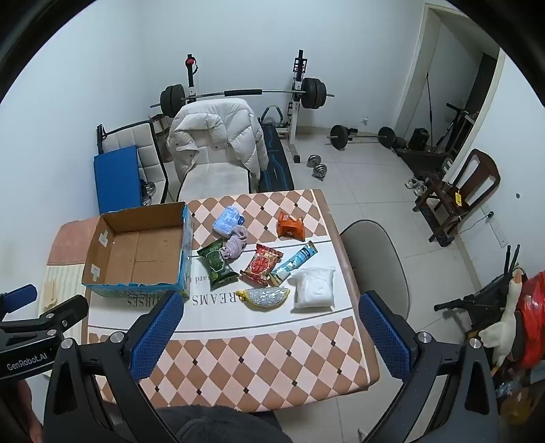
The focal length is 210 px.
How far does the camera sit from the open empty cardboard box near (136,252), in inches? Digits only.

23.2

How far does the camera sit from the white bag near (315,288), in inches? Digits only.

20.3

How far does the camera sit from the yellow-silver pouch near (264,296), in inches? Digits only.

20.3

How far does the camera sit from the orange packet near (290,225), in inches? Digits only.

25.3

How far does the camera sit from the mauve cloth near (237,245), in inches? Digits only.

23.5

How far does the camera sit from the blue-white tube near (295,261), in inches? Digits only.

23.3

